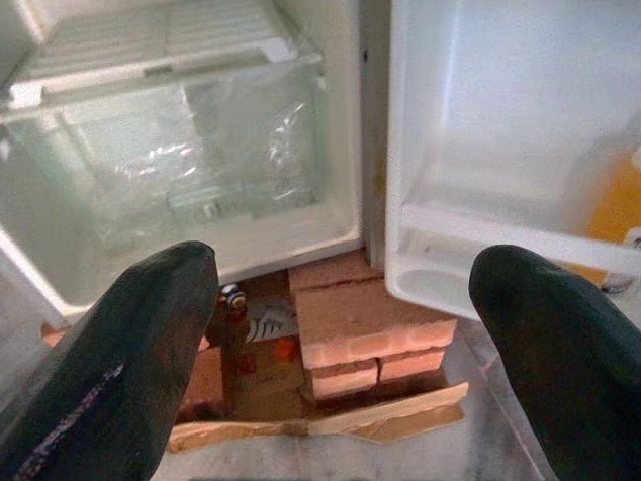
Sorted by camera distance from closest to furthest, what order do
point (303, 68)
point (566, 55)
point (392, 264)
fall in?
point (566, 55) → point (392, 264) → point (303, 68)

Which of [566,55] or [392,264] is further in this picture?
[392,264]

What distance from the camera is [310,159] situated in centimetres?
57.9

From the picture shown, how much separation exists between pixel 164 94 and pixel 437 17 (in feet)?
1.034

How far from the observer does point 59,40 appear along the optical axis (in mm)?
529

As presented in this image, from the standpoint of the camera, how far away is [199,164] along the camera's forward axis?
0.545m

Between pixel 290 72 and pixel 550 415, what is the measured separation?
0.476 m

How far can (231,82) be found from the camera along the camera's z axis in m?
0.476

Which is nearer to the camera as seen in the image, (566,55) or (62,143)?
(566,55)

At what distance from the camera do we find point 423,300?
43.1cm

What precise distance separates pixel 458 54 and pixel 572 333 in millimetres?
322

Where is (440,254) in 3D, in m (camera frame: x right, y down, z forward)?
(0.112, 0.013, 0.388)

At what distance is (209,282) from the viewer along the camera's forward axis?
3.84 inches

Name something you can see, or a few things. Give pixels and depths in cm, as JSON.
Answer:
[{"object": "red bricks", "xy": [360, 337], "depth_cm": 52.3}]

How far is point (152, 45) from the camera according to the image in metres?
0.473

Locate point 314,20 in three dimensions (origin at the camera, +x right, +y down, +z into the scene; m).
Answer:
(-0.006, -0.243, 0.454)

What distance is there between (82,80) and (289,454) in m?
0.552

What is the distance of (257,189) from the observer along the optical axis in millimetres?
590
